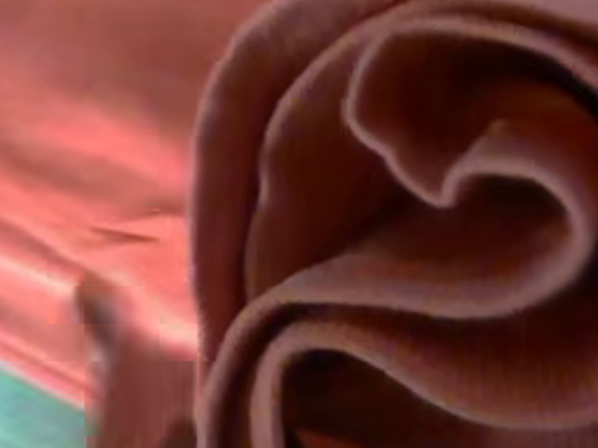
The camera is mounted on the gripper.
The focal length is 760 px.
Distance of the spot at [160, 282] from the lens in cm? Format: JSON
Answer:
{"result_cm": 23.8}
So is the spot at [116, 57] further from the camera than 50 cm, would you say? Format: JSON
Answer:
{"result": false}
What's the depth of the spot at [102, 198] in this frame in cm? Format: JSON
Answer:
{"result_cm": 23.5}
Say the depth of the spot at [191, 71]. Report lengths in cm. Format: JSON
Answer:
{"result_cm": 21.7}
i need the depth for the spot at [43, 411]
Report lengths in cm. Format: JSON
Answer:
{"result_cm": 27.5}
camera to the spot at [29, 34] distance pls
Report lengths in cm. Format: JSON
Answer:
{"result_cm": 22.5}
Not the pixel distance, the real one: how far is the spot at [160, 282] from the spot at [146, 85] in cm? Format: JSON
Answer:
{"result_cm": 6.2}
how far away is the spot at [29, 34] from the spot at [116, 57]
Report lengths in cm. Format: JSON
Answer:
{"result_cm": 3.0}
